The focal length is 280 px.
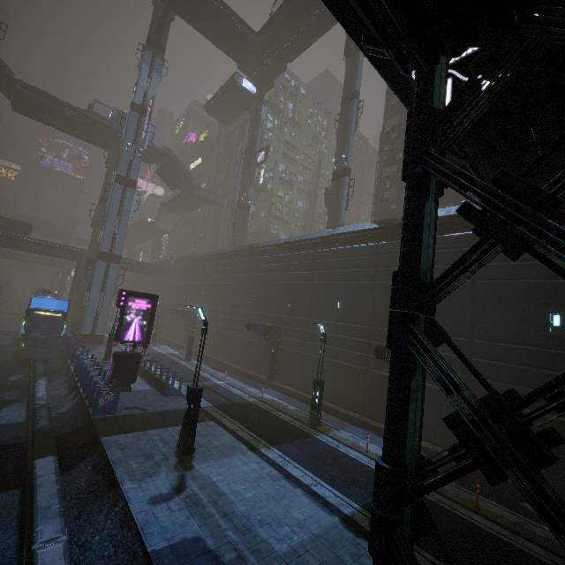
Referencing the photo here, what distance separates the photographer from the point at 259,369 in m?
27.7

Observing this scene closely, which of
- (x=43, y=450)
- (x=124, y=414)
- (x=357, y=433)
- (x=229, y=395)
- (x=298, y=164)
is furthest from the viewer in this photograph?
(x=298, y=164)

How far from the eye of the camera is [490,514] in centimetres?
973

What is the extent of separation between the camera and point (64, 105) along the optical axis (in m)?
38.3

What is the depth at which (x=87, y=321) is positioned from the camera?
30.2 m

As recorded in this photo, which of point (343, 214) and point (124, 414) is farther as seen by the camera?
point (343, 214)

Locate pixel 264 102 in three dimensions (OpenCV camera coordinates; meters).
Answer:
(-2.94, -29.15, 45.84)

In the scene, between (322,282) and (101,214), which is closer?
(322,282)

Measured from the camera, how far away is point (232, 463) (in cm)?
1068

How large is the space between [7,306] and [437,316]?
97510mm

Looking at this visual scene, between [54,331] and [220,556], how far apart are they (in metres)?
26.3

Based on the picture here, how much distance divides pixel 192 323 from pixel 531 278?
117 feet

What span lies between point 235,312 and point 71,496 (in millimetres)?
23602

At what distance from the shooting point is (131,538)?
7.06 metres

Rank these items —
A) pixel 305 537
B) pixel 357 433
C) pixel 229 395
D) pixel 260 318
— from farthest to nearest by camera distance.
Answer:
pixel 260 318 → pixel 229 395 → pixel 357 433 → pixel 305 537

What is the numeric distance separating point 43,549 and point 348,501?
8272 mm

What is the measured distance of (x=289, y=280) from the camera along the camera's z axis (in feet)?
87.3

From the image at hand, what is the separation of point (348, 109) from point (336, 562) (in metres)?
35.9

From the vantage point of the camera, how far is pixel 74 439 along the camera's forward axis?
40.2 ft

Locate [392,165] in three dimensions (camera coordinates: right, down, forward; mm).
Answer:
(12499, -13302, 32125)

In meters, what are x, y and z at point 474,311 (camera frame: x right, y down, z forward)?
(10.50, 1.57, 15.45)

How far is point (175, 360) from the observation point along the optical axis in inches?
1120

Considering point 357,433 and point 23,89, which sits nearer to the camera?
point 357,433
